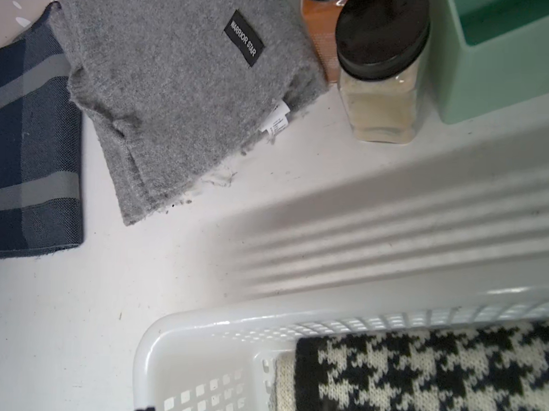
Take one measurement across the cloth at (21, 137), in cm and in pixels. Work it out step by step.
Real span ≈ 29.3 cm
Endpoints: (21, 35), (23, 255)
Apparent span = √((23 − 21)² + (255 − 35)²) = 220 px
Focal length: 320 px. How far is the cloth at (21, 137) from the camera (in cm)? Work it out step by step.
Distance = focal length × real span ÷ apparent span = 320 × 29.3 ÷ 220 = 42.6 cm
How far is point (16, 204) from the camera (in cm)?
43.3
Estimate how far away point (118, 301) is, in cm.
35.9
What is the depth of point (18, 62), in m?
0.455
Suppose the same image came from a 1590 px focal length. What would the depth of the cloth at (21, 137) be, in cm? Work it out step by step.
Distance = focal length × real span ÷ apparent span = 1590 × 29.3 ÷ 220 = 211.8 cm
